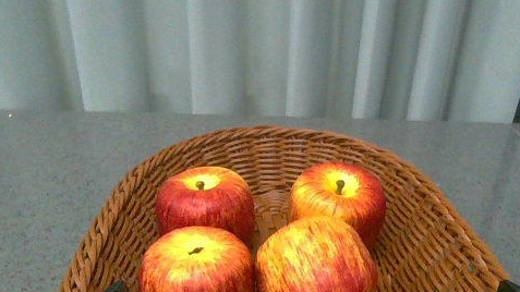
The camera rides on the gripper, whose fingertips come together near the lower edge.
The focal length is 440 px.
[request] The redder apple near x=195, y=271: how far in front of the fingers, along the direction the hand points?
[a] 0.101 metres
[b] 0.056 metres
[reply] [a] 0.101 metres
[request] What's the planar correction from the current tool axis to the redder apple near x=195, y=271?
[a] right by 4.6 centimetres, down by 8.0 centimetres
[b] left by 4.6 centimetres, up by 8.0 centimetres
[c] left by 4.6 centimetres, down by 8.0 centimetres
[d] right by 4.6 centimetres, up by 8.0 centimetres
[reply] [c] left by 4.6 centimetres, down by 8.0 centimetres
